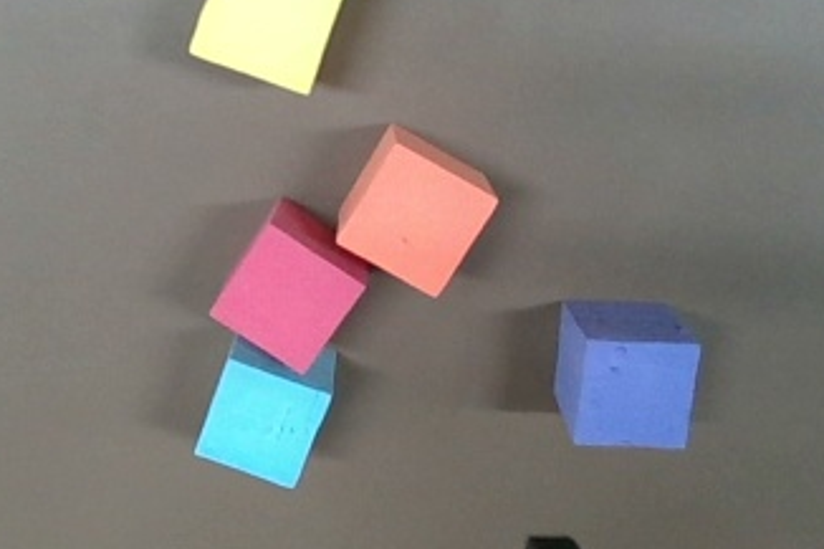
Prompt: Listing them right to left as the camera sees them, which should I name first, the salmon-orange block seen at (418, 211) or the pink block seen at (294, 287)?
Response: The salmon-orange block.

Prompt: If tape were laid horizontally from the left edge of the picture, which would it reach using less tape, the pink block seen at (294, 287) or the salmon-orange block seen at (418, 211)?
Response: The pink block.

